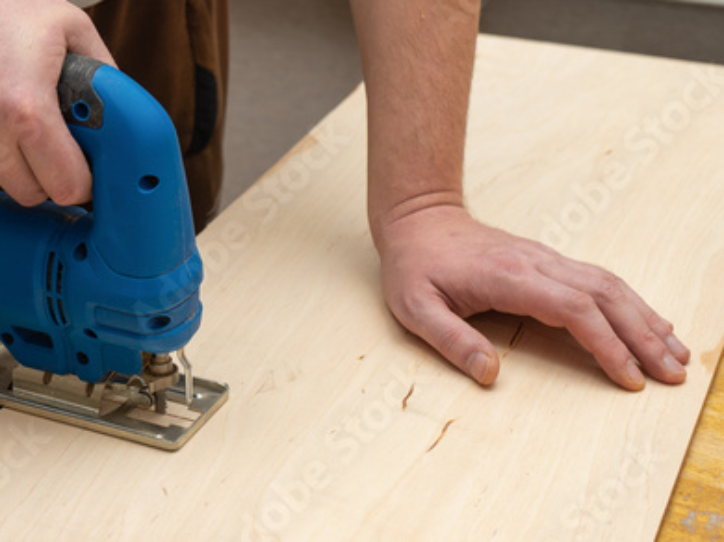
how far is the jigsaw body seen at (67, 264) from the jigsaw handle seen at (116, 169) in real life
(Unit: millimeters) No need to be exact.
64
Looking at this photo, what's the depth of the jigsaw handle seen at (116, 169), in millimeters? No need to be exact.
804
